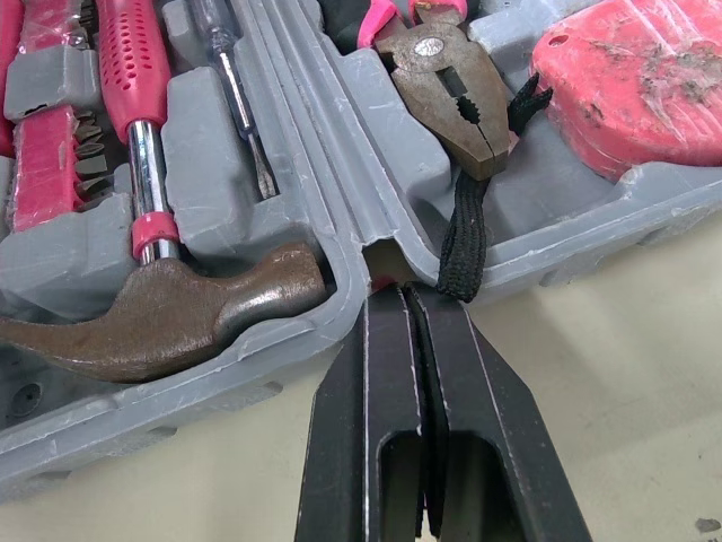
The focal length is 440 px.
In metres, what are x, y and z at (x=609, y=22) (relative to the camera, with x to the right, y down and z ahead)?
(0.065, -0.066, 0.113)

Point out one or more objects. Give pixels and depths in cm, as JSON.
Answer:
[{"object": "hammer", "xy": [169, 315], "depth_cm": 9.9}]

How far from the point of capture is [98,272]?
0.377 ft

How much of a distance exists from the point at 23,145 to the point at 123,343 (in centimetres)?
8.9

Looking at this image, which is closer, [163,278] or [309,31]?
[163,278]

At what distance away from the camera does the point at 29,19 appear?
17.2 centimetres

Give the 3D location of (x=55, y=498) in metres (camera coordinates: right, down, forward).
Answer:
(-0.073, 0.053, 0.104)

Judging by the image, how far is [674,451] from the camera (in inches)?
3.35

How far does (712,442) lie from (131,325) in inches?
4.84

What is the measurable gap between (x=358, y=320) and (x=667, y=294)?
2.74 inches

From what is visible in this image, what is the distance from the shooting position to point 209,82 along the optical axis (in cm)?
13.6

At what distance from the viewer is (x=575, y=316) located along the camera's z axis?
0.097 m

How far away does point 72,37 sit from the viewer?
0.162 m

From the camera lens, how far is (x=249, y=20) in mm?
145

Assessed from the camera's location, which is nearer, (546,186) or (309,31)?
(546,186)

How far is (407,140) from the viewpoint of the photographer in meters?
0.113

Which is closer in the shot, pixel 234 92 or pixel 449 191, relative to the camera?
pixel 449 191

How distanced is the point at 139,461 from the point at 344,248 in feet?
0.229
